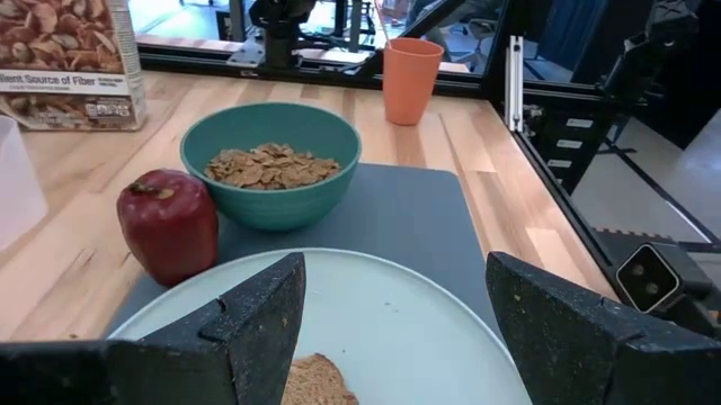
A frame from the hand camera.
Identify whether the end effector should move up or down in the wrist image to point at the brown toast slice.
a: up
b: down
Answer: b
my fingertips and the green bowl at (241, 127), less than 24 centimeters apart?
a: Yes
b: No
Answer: b
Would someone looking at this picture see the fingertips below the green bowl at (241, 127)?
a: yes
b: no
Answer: a
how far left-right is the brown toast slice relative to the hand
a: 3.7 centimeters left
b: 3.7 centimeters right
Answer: a
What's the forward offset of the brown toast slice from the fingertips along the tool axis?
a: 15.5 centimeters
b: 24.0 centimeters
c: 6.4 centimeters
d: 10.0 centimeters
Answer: c
